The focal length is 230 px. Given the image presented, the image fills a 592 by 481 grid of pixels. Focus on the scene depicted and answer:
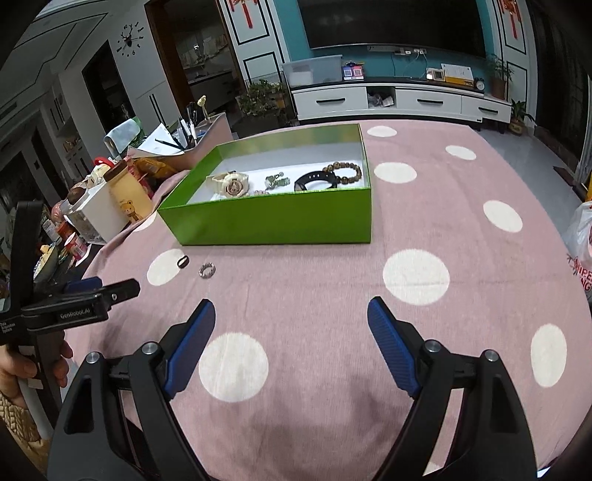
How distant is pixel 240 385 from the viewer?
0.548 ft

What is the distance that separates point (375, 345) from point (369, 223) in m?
0.121

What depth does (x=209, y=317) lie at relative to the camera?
0.108 metres

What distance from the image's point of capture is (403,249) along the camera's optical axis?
0.754 feet

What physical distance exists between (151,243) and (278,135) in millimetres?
299

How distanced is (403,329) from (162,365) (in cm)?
9.8

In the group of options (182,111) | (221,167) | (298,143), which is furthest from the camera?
(182,111)

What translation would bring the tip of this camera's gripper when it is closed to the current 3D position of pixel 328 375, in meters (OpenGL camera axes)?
(0.028, -0.073, -0.031)

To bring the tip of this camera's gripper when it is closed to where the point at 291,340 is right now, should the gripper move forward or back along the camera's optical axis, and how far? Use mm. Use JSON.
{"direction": "forward", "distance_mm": 62}

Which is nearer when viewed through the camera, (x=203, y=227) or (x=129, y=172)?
(x=203, y=227)

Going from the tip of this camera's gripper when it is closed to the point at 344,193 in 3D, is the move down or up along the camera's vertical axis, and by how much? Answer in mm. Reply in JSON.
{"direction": "up", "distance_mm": 80}

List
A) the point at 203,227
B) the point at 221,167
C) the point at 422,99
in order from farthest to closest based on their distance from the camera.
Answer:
the point at 422,99 > the point at 221,167 > the point at 203,227

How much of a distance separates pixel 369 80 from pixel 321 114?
1.670 ft

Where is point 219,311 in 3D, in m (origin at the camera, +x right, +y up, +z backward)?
(-0.078, -0.077, -0.229)

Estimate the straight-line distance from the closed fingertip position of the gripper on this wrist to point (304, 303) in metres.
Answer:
0.090

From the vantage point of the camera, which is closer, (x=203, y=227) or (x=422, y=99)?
(x=203, y=227)

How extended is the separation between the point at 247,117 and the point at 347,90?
2.943 ft

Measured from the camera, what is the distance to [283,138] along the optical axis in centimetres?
37.8

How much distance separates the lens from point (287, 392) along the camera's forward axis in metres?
0.157

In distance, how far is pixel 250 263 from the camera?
26.8 centimetres

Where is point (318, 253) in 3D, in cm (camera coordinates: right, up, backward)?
(2.9, -1.5, -25.6)

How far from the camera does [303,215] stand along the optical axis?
23.5 cm

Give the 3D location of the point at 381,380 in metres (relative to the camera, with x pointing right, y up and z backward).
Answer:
(0.070, -0.112, -0.146)

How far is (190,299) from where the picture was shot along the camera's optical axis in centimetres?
24.7

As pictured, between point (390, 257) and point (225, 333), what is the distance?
0.620ft

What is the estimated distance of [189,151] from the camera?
1.582 feet

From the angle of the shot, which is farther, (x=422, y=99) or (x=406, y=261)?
(x=422, y=99)
